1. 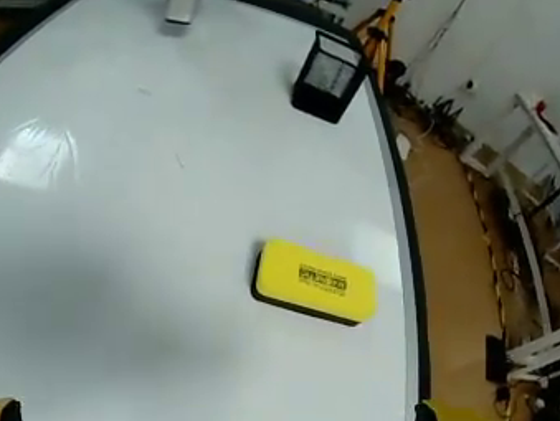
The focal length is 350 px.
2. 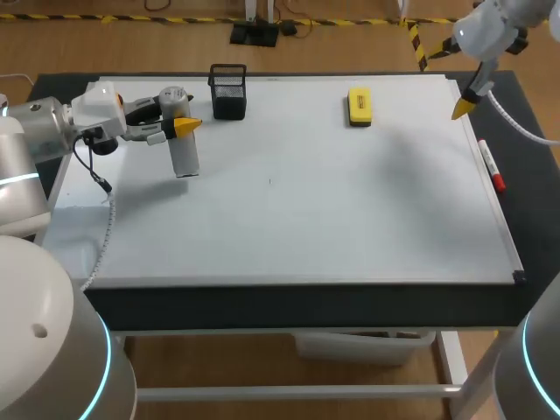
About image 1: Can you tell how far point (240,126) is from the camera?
about 40.7 centimeters

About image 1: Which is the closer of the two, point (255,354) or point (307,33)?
point (255,354)

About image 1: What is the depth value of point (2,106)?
about 30.1 centimeters

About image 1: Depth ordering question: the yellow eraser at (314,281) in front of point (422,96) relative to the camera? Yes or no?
yes

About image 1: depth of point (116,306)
about 23.4 centimeters

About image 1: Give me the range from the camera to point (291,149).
about 41.5 centimeters

